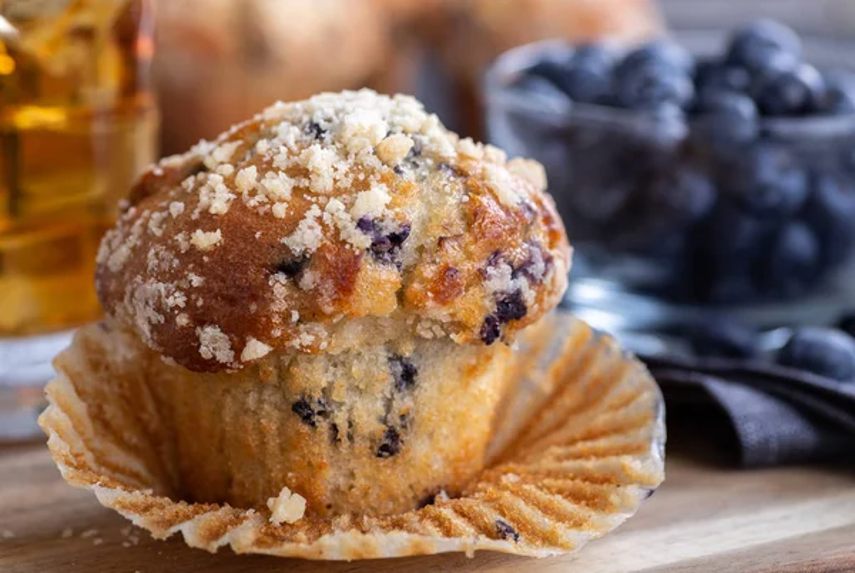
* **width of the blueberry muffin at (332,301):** 7.2 cm
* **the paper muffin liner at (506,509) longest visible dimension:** 10.3 cm
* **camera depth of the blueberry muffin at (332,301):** 25.5 cm
